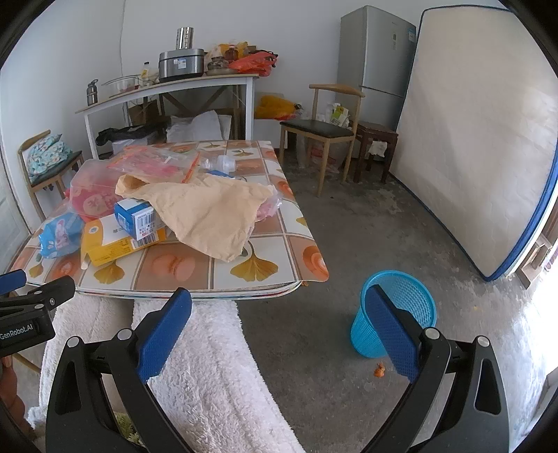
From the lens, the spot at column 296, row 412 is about 0.445 meters away.
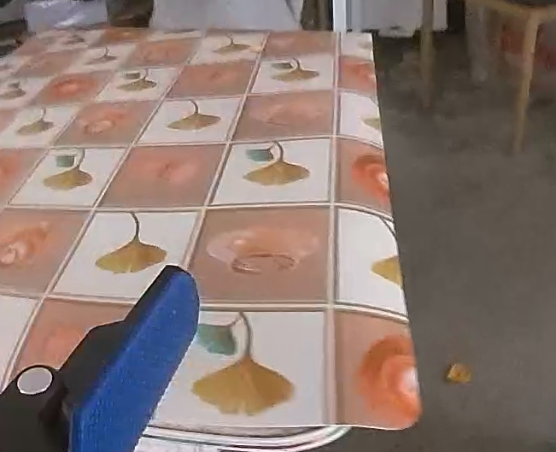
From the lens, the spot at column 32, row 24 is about 1.441 meters away.
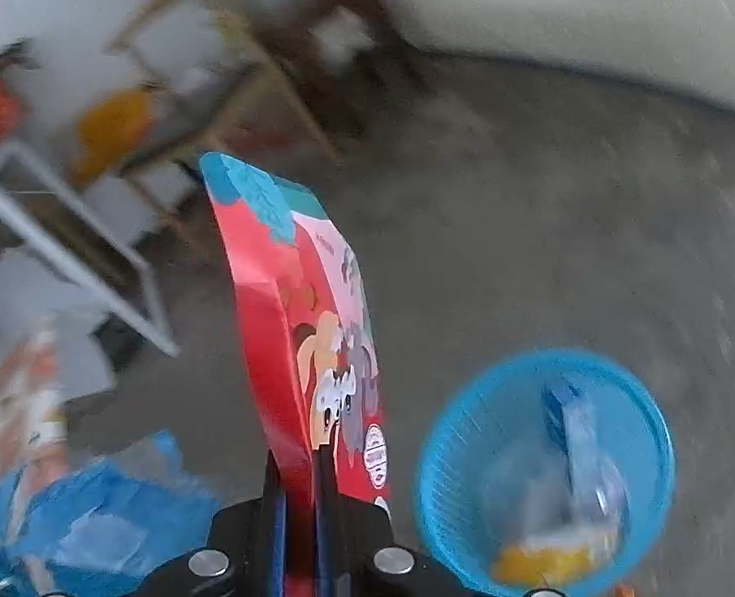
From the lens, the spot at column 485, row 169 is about 1.109 meters away.
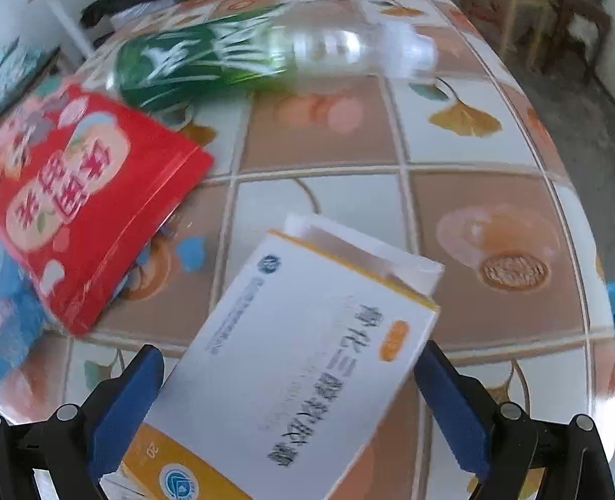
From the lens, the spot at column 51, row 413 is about 0.121 meters away.
